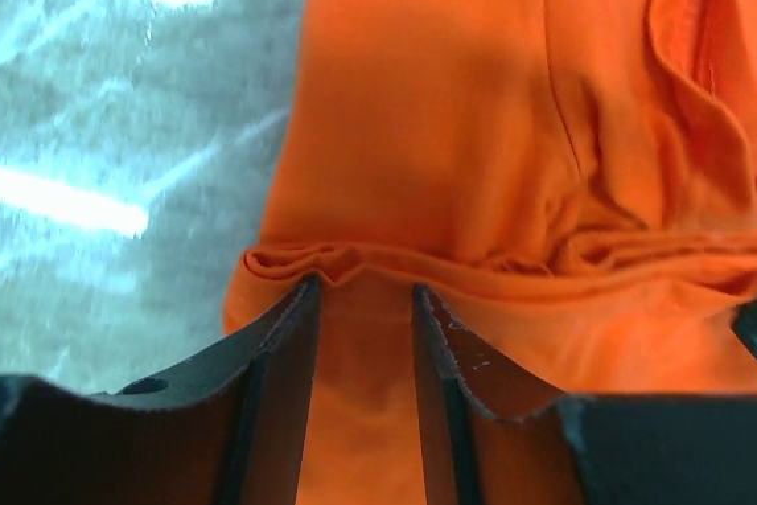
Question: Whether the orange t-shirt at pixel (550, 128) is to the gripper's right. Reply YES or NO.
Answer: YES

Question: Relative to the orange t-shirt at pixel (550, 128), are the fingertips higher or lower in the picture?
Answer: In the picture, the fingertips appear lower than the orange t-shirt at pixel (550, 128).

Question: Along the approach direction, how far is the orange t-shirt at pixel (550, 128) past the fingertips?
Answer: That'd be 3.6 cm.

